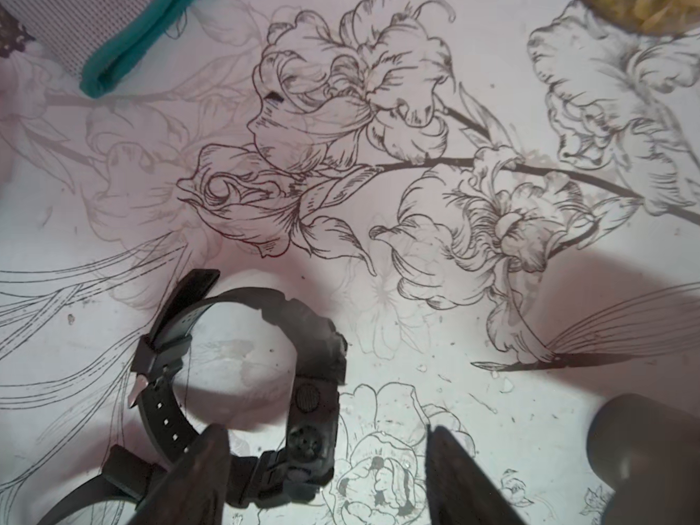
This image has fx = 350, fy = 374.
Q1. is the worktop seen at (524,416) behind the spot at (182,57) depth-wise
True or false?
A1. true

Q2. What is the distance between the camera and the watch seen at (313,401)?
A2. about 11.7 centimeters

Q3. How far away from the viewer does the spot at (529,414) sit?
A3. about 19.5 centimeters

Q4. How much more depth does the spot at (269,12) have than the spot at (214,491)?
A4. about 6.0 centimeters

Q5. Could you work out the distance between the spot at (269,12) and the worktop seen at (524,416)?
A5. about 22.0 centimeters

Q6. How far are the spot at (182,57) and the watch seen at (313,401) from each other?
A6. about 13.5 centimeters

